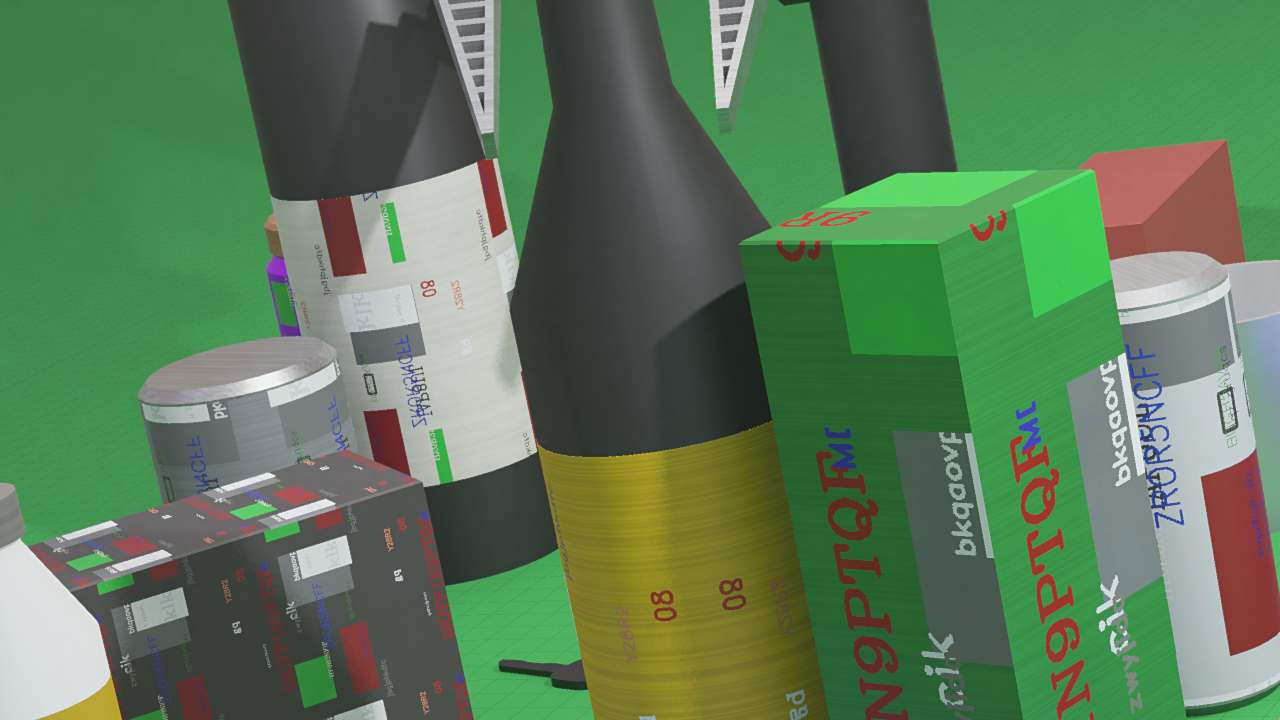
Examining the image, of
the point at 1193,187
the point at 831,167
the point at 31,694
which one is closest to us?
the point at 31,694

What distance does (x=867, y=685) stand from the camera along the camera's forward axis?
3.030 feet

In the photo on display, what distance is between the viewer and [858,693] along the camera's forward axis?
927 mm

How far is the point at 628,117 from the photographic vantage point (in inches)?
37.04

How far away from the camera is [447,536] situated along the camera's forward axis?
1393 millimetres

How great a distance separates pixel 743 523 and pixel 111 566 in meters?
0.27

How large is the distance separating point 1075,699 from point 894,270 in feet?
0.39

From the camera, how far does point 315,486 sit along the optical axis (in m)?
1.18

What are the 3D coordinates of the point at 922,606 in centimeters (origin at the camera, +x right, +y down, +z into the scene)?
(7.0, 6.1, 90.3)

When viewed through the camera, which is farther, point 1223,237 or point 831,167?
point 831,167

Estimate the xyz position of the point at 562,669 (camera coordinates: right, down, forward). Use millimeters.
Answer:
(-27, 107, 1260)

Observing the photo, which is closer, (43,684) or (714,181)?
(714,181)

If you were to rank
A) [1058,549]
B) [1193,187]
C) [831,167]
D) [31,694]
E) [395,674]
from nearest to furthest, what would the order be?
[1058,549] < [31,694] < [395,674] < [1193,187] < [831,167]

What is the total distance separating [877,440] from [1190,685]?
244mm

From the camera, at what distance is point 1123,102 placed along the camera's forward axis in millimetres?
2070

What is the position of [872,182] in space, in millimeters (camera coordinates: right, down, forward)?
(104, -80, 1641)

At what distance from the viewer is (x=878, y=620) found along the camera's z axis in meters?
0.91

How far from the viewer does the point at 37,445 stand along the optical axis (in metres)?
1.76

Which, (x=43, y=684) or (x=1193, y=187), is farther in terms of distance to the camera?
(x=1193, y=187)

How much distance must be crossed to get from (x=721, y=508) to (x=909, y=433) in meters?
0.07

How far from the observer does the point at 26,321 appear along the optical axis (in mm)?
2073

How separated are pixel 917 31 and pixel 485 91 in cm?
41.9

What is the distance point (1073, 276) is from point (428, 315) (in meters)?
0.51
